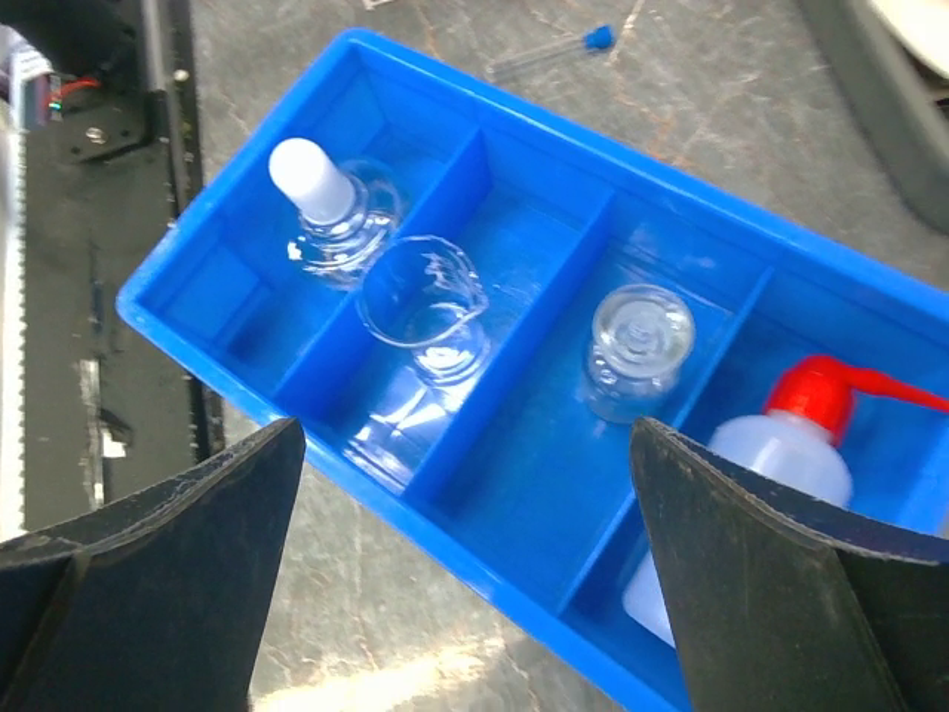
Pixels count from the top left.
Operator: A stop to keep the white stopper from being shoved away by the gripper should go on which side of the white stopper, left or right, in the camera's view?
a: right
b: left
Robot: b
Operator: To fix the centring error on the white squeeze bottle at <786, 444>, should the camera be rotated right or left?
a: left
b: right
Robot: b
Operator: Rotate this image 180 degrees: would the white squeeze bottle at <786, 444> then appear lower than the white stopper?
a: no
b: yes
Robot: a
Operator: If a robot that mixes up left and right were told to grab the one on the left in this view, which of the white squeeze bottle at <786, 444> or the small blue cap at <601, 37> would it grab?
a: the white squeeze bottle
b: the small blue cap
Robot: a
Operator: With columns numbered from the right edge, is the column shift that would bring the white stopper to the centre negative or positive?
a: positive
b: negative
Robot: b
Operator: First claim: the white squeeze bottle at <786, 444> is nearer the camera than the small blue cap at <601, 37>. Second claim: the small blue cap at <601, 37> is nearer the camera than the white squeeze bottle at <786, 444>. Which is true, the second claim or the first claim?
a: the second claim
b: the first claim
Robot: b
